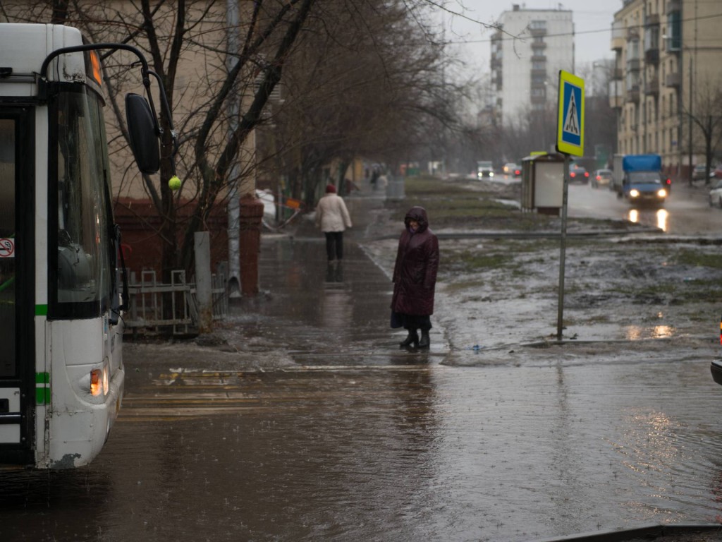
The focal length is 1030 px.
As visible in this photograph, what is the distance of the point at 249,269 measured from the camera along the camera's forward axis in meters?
16.3

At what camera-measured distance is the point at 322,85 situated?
12008mm

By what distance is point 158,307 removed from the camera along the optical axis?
503 inches

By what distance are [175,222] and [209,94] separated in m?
3.03

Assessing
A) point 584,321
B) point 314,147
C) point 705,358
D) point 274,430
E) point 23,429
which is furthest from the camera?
point 314,147

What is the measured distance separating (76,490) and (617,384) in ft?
16.5

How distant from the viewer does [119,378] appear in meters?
6.00

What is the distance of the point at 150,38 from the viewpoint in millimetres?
11188

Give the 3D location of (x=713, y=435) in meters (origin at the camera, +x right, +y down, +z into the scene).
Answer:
(2.42, 1.13, 7.11)

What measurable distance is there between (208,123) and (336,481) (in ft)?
20.0

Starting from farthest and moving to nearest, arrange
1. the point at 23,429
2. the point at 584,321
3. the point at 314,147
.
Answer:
the point at 314,147
the point at 584,321
the point at 23,429

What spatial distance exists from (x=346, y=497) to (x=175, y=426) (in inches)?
85.6

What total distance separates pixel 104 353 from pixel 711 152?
2804 inches

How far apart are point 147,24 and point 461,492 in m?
7.12

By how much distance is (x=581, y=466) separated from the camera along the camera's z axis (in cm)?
630

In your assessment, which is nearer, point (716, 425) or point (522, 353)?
point (716, 425)

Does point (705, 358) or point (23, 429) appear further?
point (705, 358)

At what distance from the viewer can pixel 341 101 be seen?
2416 cm

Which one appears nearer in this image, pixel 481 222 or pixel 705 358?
pixel 705 358

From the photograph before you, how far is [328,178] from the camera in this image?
169ft

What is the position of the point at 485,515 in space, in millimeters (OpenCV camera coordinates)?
(644, 1264, 5355)

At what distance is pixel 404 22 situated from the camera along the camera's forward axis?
24312 millimetres

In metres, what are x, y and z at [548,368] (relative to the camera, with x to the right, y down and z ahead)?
(1.83, 0.95, 10.09)
